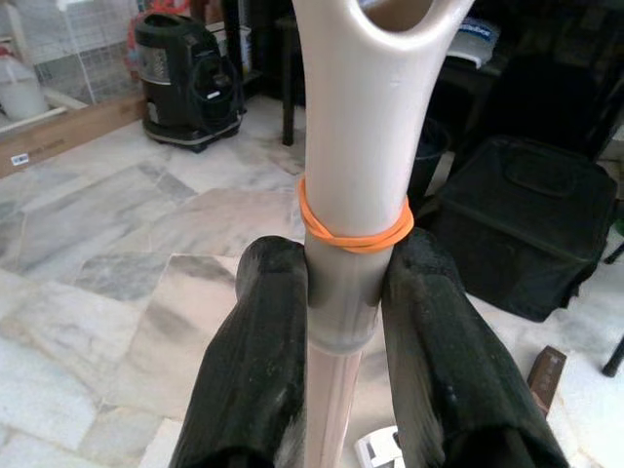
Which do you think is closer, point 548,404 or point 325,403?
point 325,403

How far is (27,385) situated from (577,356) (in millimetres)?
1172

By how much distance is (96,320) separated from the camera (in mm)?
893

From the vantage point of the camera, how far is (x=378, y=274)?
0.289ft

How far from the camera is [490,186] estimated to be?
37.95 inches

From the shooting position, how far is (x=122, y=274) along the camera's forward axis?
99.1 centimetres

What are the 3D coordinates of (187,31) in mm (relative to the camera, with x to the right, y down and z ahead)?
(-406, -628, 1246)

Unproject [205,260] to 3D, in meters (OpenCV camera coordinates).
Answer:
(-0.291, 0.075, 1.040)

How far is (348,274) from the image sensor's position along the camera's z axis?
8.5cm

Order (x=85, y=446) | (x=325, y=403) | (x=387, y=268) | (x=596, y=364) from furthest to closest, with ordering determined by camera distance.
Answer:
(x=596, y=364)
(x=85, y=446)
(x=325, y=403)
(x=387, y=268)

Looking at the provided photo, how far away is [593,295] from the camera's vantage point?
1.04m

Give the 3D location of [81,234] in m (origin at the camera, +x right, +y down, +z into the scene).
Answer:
(-0.645, 0.007, 1.085)

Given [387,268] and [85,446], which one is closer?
[387,268]

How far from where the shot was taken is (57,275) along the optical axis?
979 millimetres

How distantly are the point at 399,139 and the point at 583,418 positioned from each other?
3.212 ft

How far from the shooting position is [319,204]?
0.257ft

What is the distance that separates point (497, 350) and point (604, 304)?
120.4 centimetres

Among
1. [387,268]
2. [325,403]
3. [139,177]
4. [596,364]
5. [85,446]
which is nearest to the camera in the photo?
[387,268]

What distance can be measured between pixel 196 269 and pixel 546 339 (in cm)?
86.3

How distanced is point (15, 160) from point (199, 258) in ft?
2.48

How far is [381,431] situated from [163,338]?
495 mm

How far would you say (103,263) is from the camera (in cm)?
101.3

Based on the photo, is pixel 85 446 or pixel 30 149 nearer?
pixel 85 446
